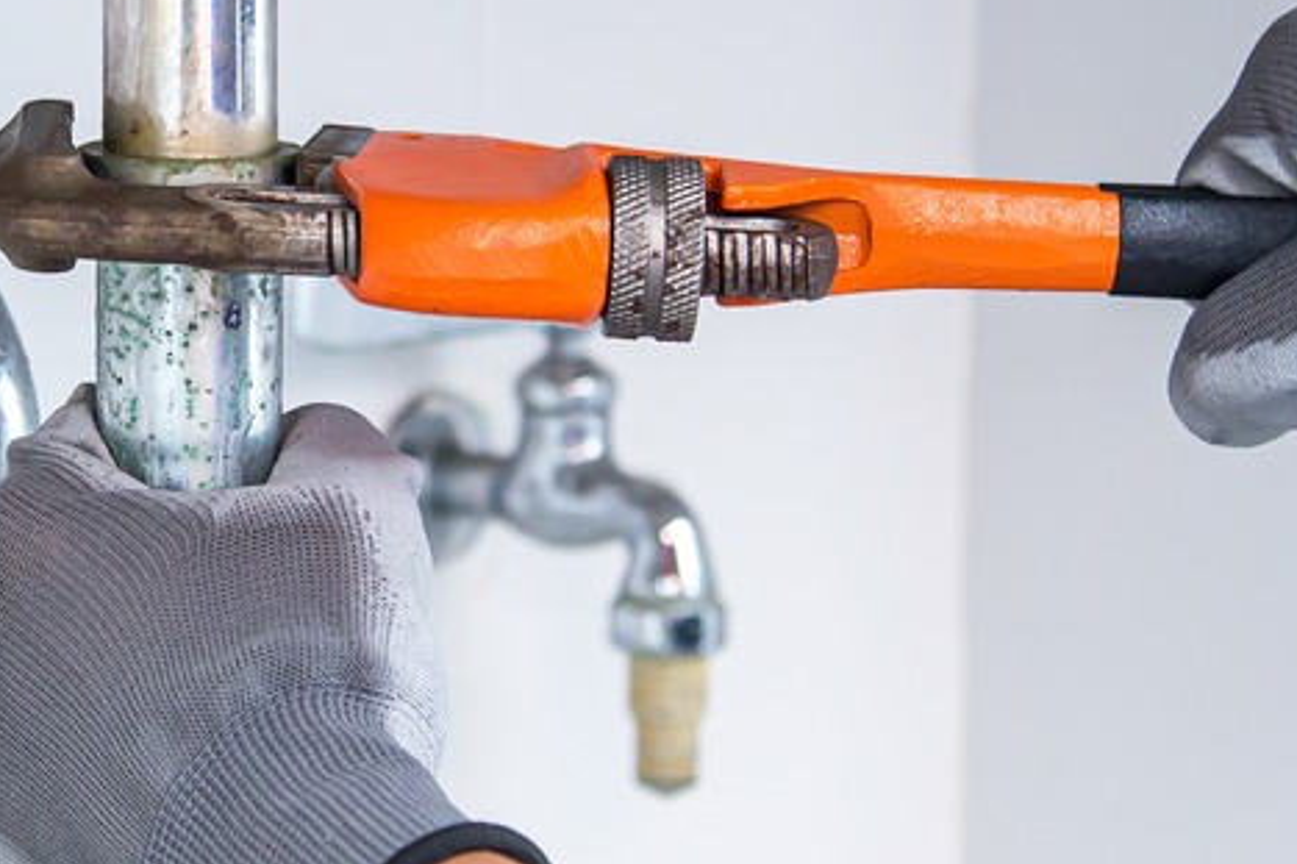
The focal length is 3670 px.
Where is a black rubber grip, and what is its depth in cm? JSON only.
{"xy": [1198, 237], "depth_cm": 72.8}
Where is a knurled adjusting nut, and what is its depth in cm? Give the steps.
Position in the image: (654, 248)
Endpoints: (651, 337), (659, 159)
Span in pixels = sqrt((659 - 651)^2 + (337 - 159)^2) = 178 px
Actual span ≈ 3.2 cm
Distance = focal length * actual span / span in pixels = 3670 * 3.2 / 178 = 66.0 cm
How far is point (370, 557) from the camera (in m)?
0.67
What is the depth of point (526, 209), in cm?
64.9
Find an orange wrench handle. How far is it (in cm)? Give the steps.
Position in the image: (876, 223)
Endpoints: (359, 215), (1292, 231)
Span in pixels = sqrt((1292 - 359)^2 + (231 - 215)^2) = 933 px
Actual span ≈ 17.3 cm
Distance = focal length * actual span / span in pixels = 3670 * 17.3 / 933 = 68.1 cm
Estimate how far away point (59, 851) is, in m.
0.67
